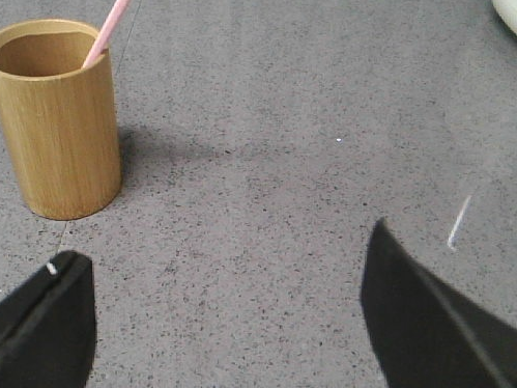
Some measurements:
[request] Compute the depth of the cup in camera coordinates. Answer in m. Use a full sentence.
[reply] The estimated depth of the cup from the camera is 0.327 m.
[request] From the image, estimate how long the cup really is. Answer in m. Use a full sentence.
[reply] Tip to tip, the cup measures about 0.150 m.
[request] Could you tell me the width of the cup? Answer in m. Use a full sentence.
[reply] From the image, the width of the cup is estimated at 0.078 m.
